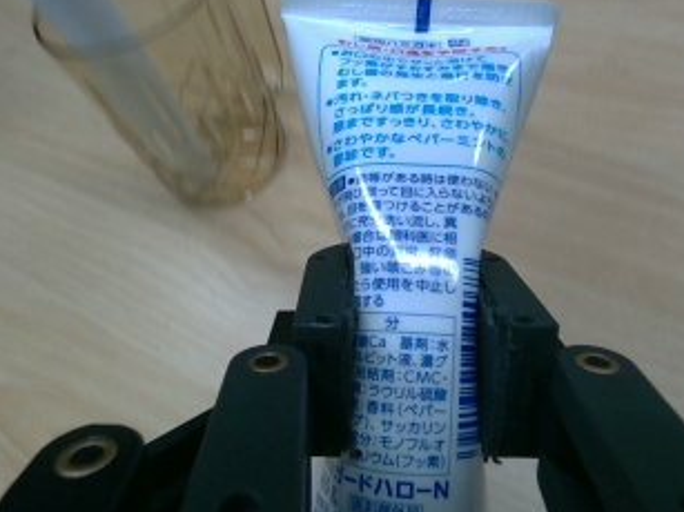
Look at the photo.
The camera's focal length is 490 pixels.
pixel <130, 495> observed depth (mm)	55
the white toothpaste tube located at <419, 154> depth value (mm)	89
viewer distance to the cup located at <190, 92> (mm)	203
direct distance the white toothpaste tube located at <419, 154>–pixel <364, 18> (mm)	30
